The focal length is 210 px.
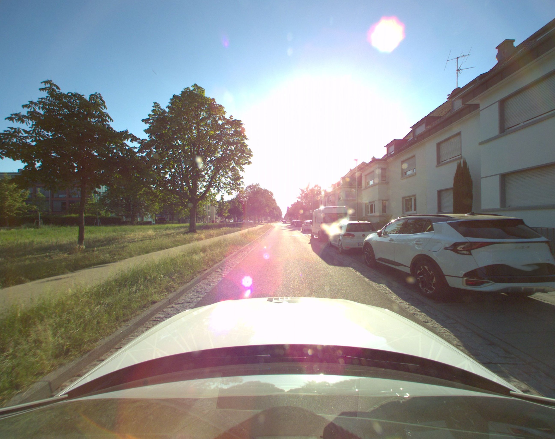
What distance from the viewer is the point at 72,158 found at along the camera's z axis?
7230mm

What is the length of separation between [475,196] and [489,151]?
2.73m

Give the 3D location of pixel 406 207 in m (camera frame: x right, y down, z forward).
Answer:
(11.95, -1.01, 19.81)

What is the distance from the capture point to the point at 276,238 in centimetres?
1691

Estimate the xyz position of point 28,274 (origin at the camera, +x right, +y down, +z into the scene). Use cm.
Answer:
(-599, 132, 492)

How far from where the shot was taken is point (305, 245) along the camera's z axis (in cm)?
1218

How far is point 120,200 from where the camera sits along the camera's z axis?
1613 inches

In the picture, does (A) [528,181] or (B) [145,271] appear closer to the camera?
(B) [145,271]

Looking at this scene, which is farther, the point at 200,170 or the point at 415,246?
the point at 200,170

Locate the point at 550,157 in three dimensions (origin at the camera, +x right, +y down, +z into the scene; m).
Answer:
(9.17, -2.03, 7.07)

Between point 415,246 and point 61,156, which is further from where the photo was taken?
point 61,156

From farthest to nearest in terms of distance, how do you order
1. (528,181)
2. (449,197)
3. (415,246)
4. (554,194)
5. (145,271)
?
1. (449,197)
2. (528,181)
3. (554,194)
4. (145,271)
5. (415,246)

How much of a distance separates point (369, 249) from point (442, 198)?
1040 cm

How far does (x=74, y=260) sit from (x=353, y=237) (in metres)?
9.63

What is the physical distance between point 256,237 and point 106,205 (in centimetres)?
3830

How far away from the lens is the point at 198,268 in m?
5.96

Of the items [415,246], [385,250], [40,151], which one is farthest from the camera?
[40,151]

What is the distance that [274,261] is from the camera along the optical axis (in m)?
7.37

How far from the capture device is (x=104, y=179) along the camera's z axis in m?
8.52

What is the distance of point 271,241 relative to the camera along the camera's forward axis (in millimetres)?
14698

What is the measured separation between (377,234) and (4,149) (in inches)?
466

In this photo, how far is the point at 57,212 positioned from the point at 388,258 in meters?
70.7

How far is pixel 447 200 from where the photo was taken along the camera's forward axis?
42.8 ft
